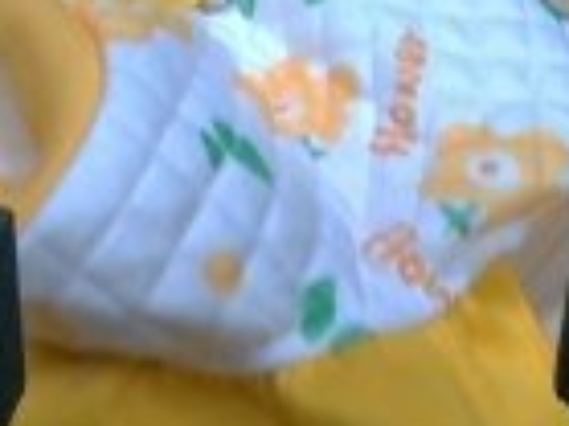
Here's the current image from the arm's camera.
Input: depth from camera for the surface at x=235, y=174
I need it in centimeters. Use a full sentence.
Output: The camera is separated from the surface at x=235, y=174 by 14.2 centimeters.
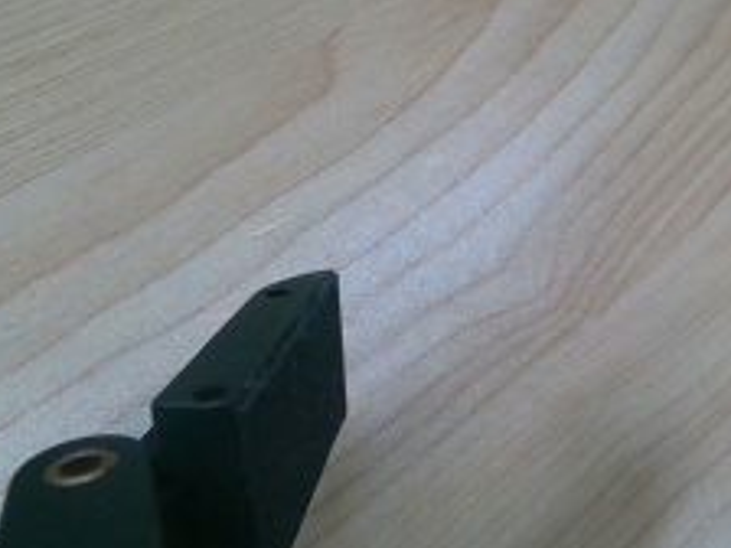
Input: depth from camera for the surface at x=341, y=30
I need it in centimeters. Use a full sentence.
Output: The camera is separated from the surface at x=341, y=30 by 15.9 centimeters.
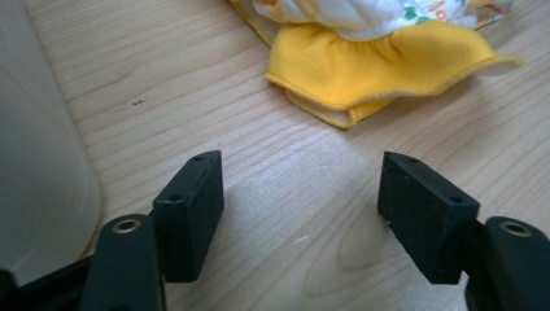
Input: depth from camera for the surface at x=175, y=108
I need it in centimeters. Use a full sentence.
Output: The camera is separated from the surface at x=175, y=108 by 13.0 centimeters.
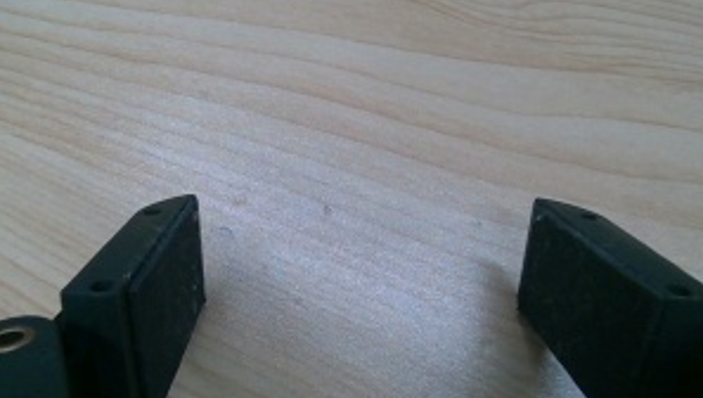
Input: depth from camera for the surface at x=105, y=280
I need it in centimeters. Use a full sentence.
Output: The camera is separated from the surface at x=105, y=280 by 5.8 centimeters.
